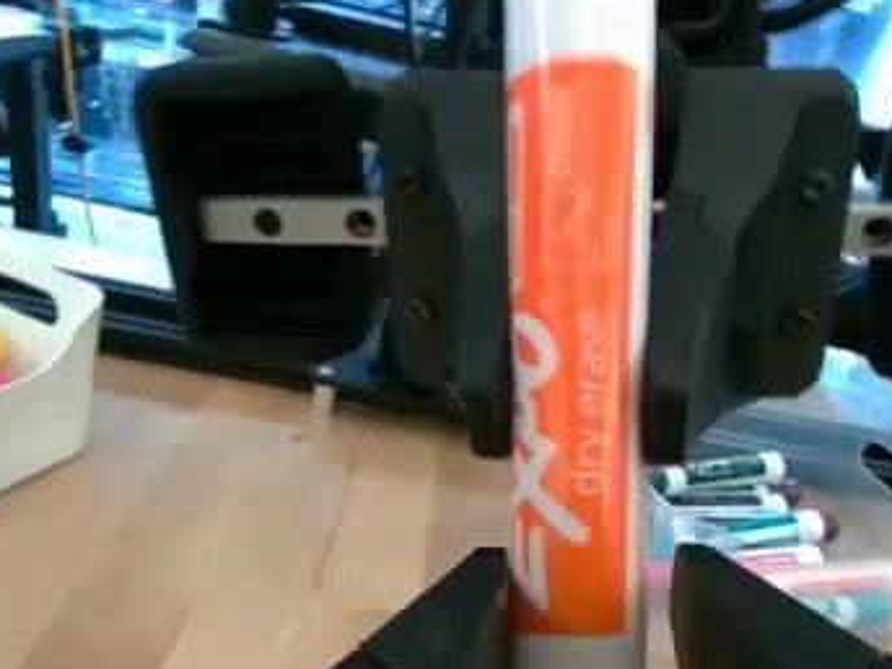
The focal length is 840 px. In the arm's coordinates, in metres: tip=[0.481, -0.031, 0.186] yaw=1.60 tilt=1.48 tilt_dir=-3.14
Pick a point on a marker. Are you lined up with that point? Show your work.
Marker: pixel (579, 47)
Going straight down, the gripper lands at: (593, 587)
Offset right in the picture ≈ -0.017 m
Offset up in the picture ≈ 0.009 m
Picture right, in the arm's axes = (cos(yaw), sin(yaw)) = (cos(1.60), sin(1.60)) = (-0.029, 1.000)
Picture up, in the arm's axes = (-sin(yaw), cos(yaw)) = (-1.000, -0.029)
Move = offset right × picture right + offset up × picture up = -0.017 × (-0.029, 1.000) + 0.009 × (-1.000, -0.029) = (-0.009, -0.017) m
Target = tip + move = (0.481, -0.031) + (-0.009, -0.017) = (0.472, -0.048) m
Distance to move = √((-0.009)² + (-0.017)²) = 0.019 m
Lined up (within 0.02 m)? 0.019 < 0.02, so yes
